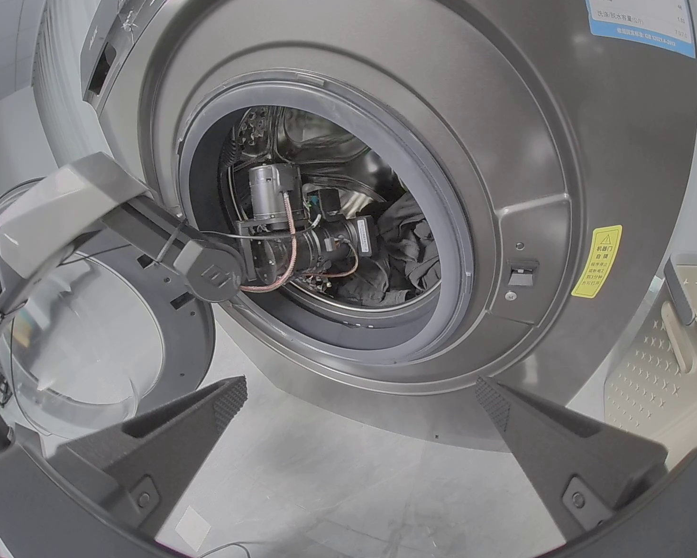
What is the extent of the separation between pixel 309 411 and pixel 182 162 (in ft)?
1.975

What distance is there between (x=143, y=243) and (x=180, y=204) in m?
0.095

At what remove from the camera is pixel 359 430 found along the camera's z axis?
0.525 meters

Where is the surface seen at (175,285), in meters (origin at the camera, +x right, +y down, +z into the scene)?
(-0.241, 0.013, 0.304)

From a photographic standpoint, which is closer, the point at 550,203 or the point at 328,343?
the point at 550,203

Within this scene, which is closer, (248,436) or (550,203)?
(550,203)

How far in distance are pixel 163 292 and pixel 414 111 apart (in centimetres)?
36.7

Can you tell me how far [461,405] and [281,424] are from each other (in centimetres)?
47.8

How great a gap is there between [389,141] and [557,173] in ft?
0.303

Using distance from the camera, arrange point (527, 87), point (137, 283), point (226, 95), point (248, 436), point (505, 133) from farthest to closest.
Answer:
point (248, 436)
point (137, 283)
point (226, 95)
point (505, 133)
point (527, 87)

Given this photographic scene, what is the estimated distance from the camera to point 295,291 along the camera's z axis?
15.52 inches

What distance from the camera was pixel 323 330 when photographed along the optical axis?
1.176 feet

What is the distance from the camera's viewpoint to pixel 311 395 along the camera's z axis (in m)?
0.545

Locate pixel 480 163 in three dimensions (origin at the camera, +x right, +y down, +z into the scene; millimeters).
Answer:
(71, -61, 113)

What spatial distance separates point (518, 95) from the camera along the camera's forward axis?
0.079 metres

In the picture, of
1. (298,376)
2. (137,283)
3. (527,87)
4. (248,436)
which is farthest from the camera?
(248,436)

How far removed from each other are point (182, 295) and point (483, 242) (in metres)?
0.369

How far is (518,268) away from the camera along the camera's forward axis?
0.464 ft

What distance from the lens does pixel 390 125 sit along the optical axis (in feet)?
0.384

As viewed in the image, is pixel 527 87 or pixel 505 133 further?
pixel 505 133

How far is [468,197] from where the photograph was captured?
0.127 m

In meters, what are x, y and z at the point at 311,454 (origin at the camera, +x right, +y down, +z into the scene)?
(-0.085, 0.406, 0.504)

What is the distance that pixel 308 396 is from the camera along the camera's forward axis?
1.831ft
